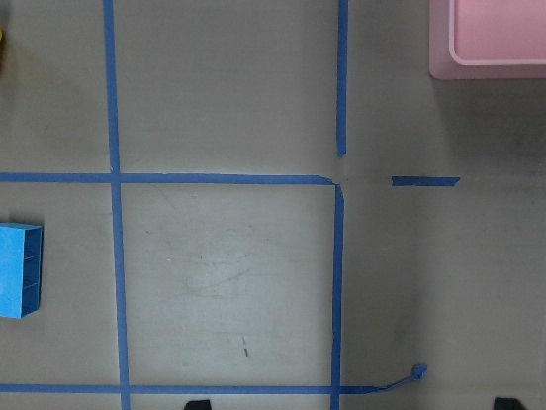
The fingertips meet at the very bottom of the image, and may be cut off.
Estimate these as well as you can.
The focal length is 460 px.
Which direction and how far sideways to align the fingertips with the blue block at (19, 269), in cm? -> 32.4 centimeters left
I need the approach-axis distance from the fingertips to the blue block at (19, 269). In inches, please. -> ~12.2 inches
